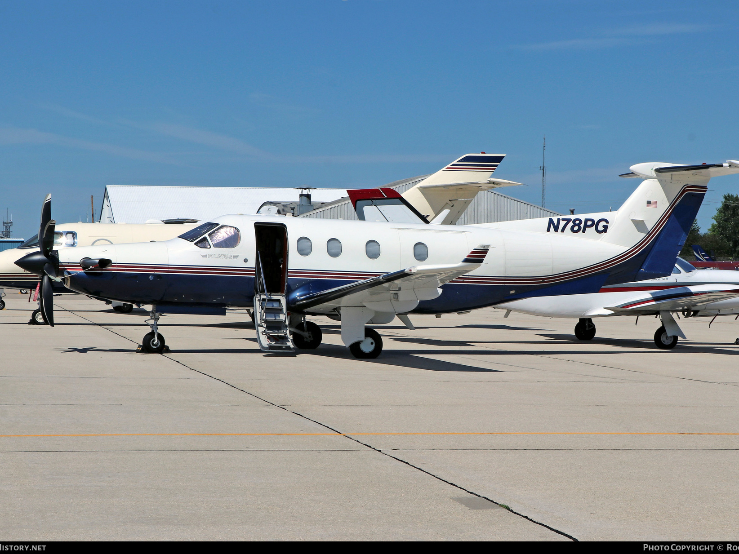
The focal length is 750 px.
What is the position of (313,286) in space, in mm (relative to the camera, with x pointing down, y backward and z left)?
(187, -14185, 1049)

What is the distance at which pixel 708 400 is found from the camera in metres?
9.31

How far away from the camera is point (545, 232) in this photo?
17708 millimetres

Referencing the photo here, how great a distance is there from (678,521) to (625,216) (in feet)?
42.9

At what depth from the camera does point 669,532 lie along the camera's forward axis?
4.12m

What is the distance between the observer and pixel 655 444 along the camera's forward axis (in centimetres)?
656

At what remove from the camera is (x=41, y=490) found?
4.71 metres

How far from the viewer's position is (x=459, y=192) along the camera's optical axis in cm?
2250

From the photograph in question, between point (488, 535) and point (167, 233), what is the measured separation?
2210cm

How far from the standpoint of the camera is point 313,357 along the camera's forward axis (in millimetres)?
13638

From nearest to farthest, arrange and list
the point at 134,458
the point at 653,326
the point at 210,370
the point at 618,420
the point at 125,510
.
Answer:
the point at 125,510 < the point at 134,458 < the point at 618,420 < the point at 210,370 < the point at 653,326

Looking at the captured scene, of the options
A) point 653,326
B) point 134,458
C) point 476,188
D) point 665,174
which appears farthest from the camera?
point 653,326

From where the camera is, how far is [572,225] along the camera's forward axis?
17153mm

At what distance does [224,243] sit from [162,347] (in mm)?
2192

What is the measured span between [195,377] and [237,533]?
21.6ft

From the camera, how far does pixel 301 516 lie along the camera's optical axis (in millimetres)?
4328

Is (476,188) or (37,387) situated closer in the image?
(37,387)

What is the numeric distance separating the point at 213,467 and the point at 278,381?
4.75 metres

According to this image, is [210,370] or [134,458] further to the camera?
[210,370]

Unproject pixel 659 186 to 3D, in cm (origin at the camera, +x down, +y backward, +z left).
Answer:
(-204, -1679, -655)

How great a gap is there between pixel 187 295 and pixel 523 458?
9003mm

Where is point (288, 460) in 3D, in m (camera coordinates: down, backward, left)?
(1.40, -5.74, 0.62)

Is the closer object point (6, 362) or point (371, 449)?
point (371, 449)
